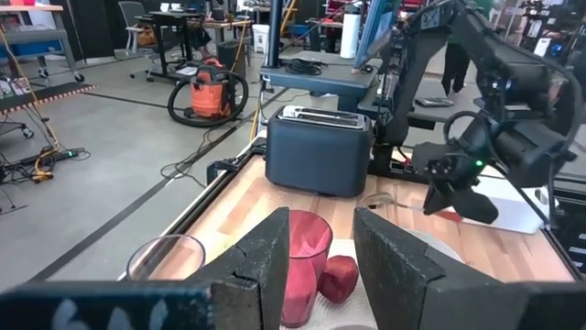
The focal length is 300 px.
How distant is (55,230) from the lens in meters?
1.774

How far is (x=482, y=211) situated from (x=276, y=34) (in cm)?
106.9

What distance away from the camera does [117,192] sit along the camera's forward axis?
212.7 centimetres

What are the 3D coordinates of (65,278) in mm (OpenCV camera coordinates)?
(-1170, 560, 1492)

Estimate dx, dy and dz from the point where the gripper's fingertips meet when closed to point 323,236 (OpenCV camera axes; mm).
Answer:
(27, 71, 280)

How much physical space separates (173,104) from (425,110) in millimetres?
2947

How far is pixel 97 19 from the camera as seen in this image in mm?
4639

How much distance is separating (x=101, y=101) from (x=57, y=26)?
1.352 metres

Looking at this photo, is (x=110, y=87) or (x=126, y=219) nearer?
(x=126, y=219)

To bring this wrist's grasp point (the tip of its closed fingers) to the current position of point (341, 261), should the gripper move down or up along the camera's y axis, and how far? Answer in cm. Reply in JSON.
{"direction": "down", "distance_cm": 12.9}

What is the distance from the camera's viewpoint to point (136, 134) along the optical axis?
2.956 metres

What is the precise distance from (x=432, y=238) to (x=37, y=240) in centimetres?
211.2

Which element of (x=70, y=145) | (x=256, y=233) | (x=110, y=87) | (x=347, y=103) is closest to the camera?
(x=256, y=233)

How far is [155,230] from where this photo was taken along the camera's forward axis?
1.821 m

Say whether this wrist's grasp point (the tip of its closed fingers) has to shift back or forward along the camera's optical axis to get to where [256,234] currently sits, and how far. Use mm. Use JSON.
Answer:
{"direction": "back", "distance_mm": 28}

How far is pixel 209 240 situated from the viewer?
1.900ft

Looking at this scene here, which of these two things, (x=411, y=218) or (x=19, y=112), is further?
(x=19, y=112)

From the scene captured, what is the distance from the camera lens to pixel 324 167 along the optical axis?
670mm

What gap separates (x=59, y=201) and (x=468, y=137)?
246.6 centimetres

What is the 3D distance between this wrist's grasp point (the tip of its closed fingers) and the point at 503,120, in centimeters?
39.7

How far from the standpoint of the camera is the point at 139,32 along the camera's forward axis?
4.380m

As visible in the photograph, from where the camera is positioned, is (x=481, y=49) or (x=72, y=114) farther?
(x=72, y=114)

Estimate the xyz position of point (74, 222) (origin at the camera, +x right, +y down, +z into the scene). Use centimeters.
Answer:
(-138.8, 34.1, 184.5)

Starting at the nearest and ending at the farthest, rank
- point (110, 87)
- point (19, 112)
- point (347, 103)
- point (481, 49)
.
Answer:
point (481, 49) < point (347, 103) < point (19, 112) < point (110, 87)

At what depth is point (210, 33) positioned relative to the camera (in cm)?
491.4

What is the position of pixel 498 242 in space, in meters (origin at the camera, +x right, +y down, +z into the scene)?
(0.418, 0.153, 0.606)

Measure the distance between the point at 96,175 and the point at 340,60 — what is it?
2.047 metres
